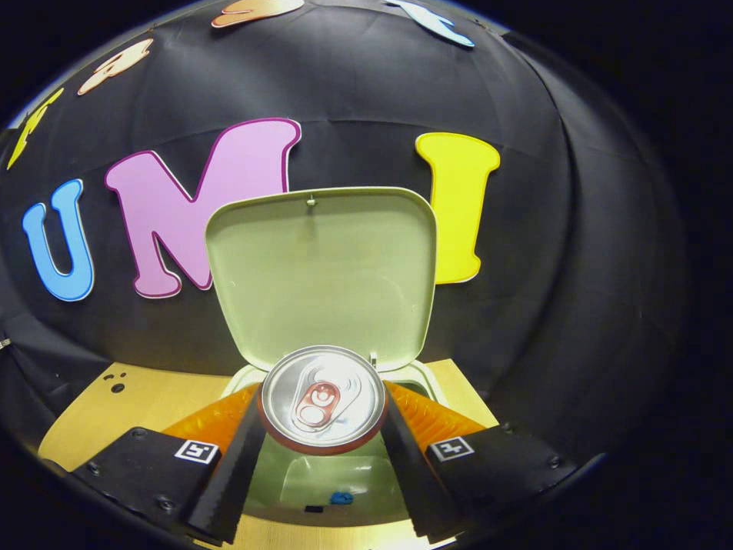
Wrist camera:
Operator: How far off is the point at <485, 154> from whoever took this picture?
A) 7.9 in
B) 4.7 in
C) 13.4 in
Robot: C
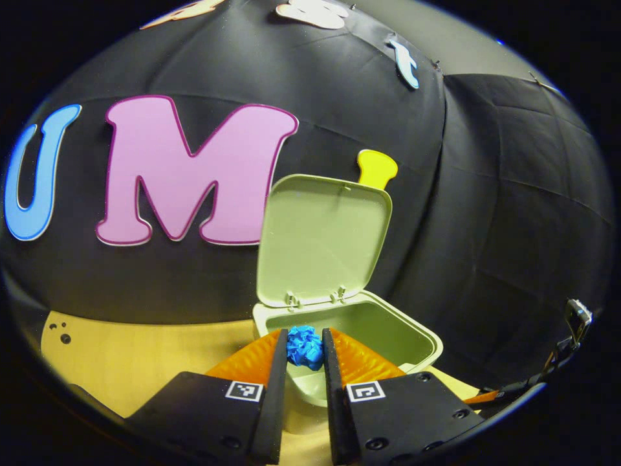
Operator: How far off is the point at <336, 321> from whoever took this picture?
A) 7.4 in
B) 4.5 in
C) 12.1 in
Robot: C
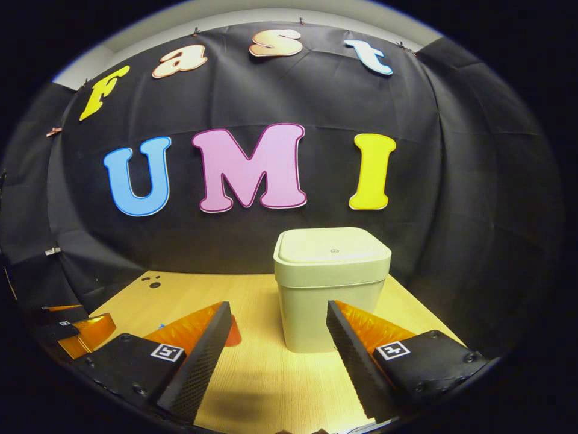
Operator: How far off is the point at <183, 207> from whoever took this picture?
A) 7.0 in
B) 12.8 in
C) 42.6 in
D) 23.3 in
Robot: D
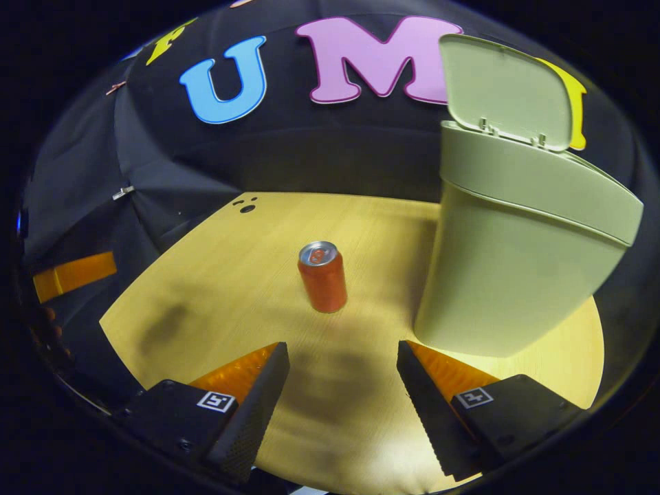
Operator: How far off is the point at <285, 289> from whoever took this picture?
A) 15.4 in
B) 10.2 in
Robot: A
